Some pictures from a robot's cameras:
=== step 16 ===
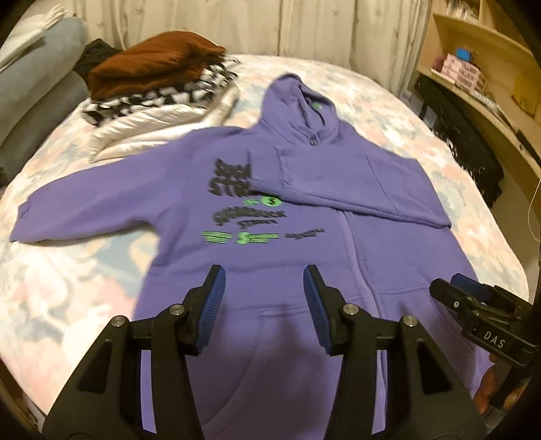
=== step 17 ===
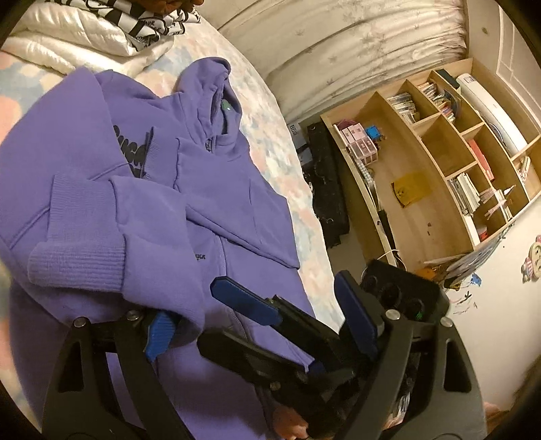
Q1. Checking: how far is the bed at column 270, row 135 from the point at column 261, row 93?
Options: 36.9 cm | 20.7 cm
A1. 36.9 cm

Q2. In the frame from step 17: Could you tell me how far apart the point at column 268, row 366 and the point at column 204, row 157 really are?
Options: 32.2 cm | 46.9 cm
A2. 32.2 cm

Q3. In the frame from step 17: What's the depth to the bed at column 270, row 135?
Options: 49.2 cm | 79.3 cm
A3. 79.3 cm

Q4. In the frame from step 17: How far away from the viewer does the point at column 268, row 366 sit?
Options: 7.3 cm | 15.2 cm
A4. 7.3 cm

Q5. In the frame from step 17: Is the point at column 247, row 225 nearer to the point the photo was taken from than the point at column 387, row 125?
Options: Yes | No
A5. Yes

